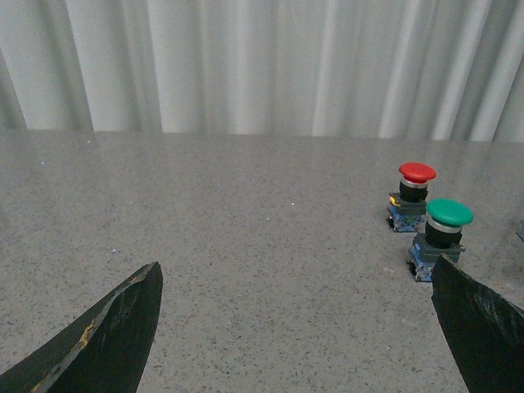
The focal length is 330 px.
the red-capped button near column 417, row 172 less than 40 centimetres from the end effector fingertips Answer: Yes
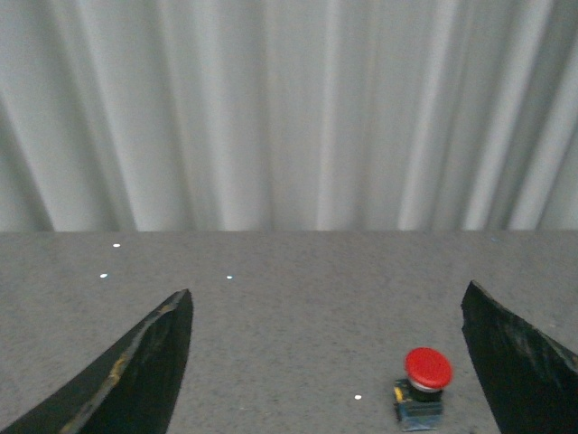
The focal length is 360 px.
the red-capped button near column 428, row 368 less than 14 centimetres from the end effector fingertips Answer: No
